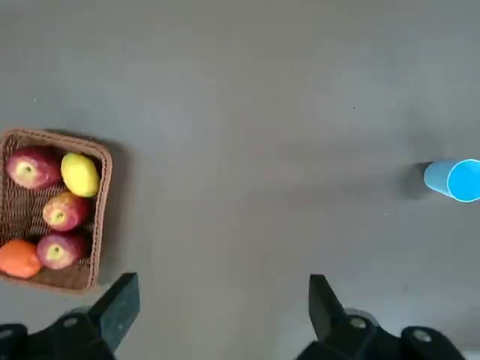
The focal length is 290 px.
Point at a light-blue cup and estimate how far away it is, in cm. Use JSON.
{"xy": [454, 178], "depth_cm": 51.3}
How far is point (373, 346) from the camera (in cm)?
8.5
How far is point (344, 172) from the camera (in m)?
0.586
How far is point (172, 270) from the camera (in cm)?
61.5
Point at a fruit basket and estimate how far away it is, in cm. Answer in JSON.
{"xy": [22, 204], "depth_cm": 56.1}
